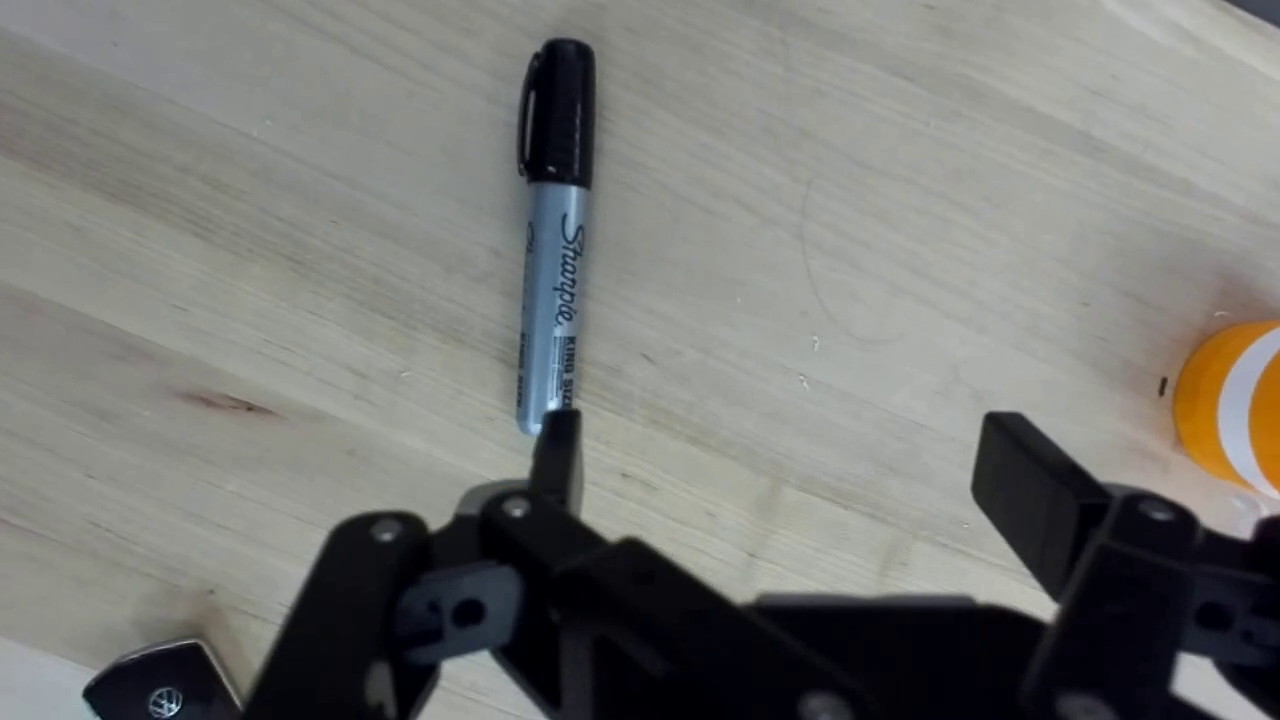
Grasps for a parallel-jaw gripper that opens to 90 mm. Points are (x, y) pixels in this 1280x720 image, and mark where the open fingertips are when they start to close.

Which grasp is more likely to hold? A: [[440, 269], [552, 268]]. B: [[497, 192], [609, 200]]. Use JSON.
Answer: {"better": "B", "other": "finger_hits_object"}

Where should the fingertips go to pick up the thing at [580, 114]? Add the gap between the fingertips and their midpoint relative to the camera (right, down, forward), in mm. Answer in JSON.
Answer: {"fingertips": [[498, 243], [616, 247]], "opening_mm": 44, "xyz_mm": [-33, -44, 275]}

